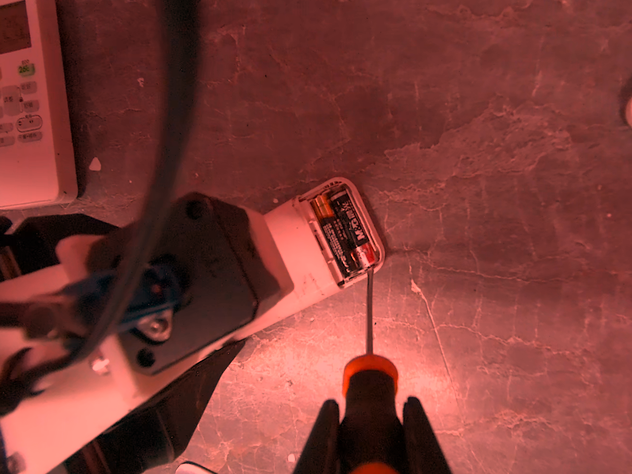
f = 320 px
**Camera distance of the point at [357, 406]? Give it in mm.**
82mm

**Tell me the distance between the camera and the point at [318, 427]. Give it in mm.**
73mm

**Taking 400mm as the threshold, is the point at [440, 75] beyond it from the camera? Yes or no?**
no

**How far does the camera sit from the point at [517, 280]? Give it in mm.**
161mm

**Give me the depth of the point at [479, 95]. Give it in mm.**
163mm

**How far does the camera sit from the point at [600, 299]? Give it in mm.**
149mm

